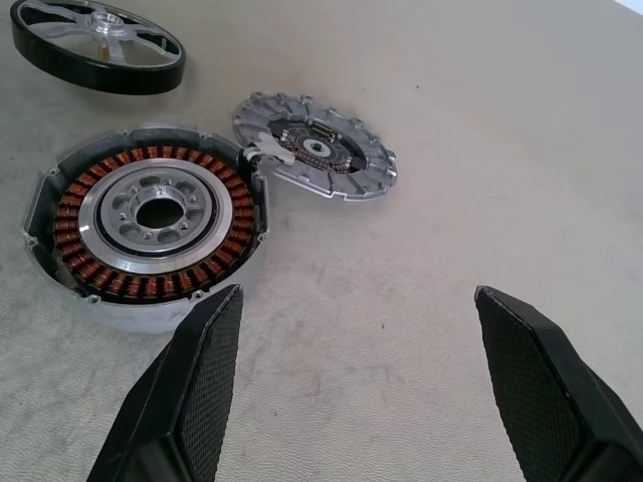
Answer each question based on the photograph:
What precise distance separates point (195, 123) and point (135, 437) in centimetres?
19.8

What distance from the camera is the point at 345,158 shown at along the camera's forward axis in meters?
0.220

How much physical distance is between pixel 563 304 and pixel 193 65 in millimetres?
261

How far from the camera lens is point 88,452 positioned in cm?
13.1

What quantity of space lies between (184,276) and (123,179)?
5.3 centimetres

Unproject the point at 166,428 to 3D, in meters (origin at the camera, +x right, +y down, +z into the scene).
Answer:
(-0.023, 0.029, 0.061)

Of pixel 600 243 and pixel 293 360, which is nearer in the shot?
pixel 293 360

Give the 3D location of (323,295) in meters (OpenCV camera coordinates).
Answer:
(0.003, 0.025, 0.181)

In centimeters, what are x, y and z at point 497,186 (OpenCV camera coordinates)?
(11.5, -3.4, 25.0)

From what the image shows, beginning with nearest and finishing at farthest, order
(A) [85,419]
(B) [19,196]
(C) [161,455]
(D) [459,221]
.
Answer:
(C) [161,455] → (A) [85,419] → (B) [19,196] → (D) [459,221]

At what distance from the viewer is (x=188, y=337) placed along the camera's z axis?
7.9cm

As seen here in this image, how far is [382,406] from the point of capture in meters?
0.158

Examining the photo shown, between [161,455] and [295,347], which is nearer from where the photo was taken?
[161,455]

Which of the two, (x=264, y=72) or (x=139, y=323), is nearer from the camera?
(x=139, y=323)

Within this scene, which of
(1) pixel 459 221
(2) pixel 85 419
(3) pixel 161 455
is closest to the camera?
(3) pixel 161 455

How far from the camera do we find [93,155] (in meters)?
0.173

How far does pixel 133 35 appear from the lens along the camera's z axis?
0.220 m

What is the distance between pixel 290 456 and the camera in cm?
14.2

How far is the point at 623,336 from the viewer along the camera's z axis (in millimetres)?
202

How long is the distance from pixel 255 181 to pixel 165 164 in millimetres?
41

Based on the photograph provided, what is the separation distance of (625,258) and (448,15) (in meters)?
0.285

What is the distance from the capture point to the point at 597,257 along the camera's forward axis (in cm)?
23.3

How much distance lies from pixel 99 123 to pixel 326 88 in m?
0.142
